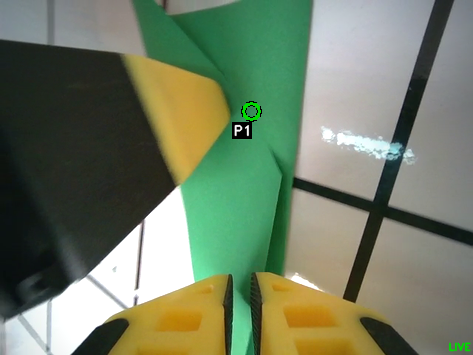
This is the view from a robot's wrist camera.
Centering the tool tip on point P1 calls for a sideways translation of 0.3cm right.
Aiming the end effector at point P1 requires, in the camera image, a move up.
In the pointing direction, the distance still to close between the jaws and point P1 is 3.6cm.
